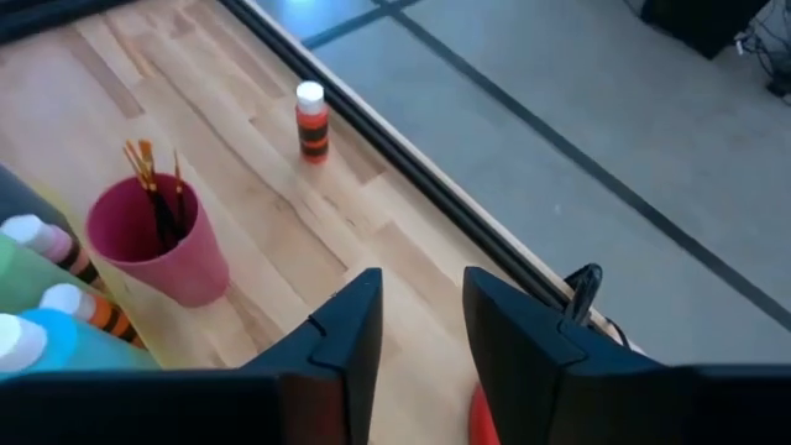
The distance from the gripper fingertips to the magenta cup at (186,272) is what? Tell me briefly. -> roughly 0.257 m
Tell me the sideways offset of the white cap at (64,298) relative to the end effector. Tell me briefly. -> I'd say 0.239 m to the left.
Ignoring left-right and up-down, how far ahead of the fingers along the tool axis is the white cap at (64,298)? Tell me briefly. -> The white cap at (64,298): 0.144 m.
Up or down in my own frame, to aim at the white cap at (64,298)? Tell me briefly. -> Should be down.
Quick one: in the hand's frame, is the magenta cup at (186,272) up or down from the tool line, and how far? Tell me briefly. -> Move the gripper 0.089 m down.
